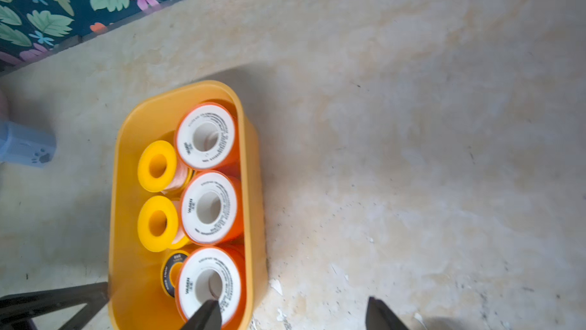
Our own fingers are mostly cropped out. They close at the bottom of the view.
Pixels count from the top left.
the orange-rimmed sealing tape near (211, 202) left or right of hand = Left.
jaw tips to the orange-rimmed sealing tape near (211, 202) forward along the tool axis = 13.1 cm.
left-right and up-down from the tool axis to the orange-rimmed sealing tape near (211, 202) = Left 7.7 cm and down 2.3 cm.
